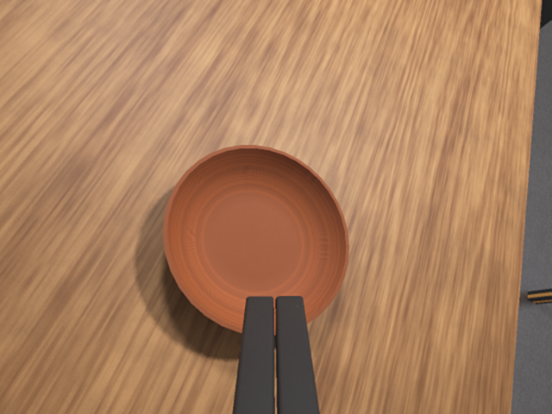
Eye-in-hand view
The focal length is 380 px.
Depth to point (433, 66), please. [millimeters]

490

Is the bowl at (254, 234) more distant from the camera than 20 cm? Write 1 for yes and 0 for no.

1

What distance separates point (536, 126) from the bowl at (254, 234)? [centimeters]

219.4

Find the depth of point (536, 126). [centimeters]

197.1

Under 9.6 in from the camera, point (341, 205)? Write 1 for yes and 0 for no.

0

